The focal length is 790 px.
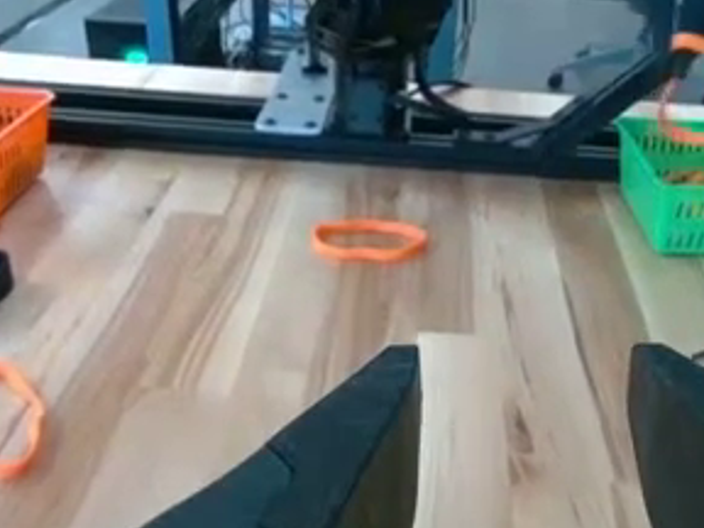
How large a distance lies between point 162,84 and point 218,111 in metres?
0.102

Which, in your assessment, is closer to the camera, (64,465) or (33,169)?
(64,465)

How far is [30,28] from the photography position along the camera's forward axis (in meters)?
3.567

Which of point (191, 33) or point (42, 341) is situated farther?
point (191, 33)

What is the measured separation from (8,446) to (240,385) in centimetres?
10.2

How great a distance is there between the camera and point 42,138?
56.7 centimetres

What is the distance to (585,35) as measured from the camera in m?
3.430

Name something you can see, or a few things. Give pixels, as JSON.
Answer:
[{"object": "orange band", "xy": [372, 240]}]

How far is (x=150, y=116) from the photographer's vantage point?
63.1cm

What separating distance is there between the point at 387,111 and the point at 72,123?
23.7 centimetres

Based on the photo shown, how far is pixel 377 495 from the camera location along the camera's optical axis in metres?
0.075

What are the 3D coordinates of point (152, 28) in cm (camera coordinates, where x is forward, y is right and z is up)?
(166.1, -39.6, 47.9)

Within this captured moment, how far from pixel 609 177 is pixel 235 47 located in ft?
7.754

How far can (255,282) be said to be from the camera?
0.476 metres

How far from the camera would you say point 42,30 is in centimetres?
354.1

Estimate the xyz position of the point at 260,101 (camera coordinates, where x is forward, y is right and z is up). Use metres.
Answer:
(0.664, -0.072, 0.134)

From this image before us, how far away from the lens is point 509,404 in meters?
0.386

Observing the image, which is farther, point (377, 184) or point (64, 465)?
point (377, 184)
